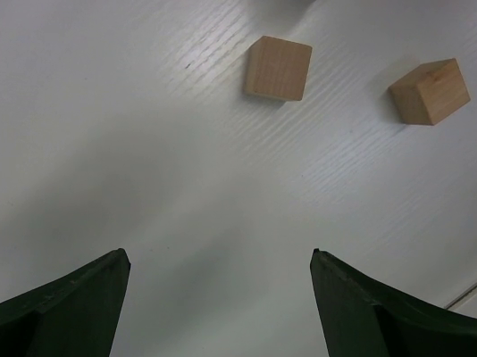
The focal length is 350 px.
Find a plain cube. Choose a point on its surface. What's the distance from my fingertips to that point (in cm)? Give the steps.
Where the fingertips would meet: at (217, 258), depth ≈ 14.9 cm
Plain cube: at (279, 62), depth ≈ 19.5 cm
Forward = object depth - fingertip depth = 19.5 - 14.9 = 4.6 cm
Right of the fingertips ≈ 3.2 cm
Down from the fingertips ≈ -10.3 cm
Total distance = √(forward² + right² + down²) = √(4.6² + 3.2² + (-10.3)²) = 11.7 cm
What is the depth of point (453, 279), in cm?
29.3
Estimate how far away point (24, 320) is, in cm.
7.8
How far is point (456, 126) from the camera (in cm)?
25.4
